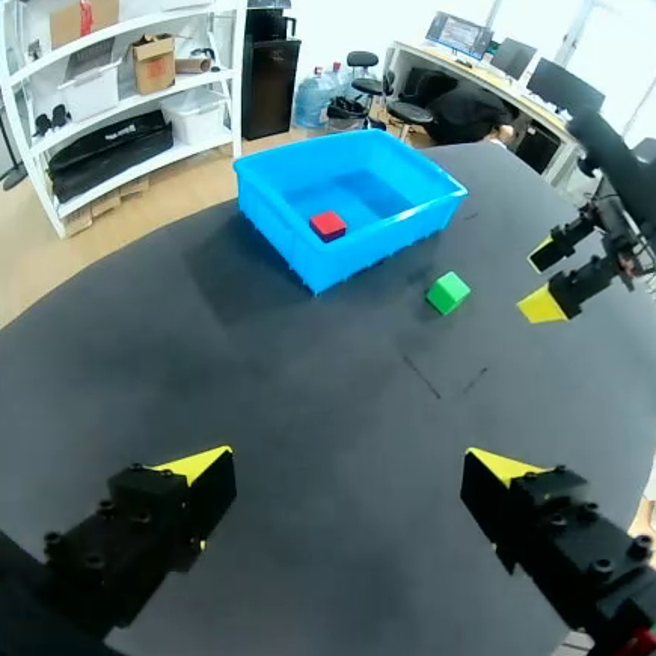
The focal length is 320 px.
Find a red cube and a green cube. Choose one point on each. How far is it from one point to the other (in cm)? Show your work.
Red cube: at (328, 225), depth: about 31.4 cm
Green cube: at (448, 291), depth: about 30.8 cm
Offset across the image: about 14.1 cm
Depth offset = 31.4 - 30.8 = 0.6 cm
Straight-line distance = sqrt(offset across the image^2 + depth offset^2) = sqrt(14.1^2 + 0.6^2) = 14.1 cm
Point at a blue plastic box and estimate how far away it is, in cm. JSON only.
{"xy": [391, 195], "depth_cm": 41.1}
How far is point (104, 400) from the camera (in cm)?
21.4
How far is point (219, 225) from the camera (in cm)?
33.5
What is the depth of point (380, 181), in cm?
42.3
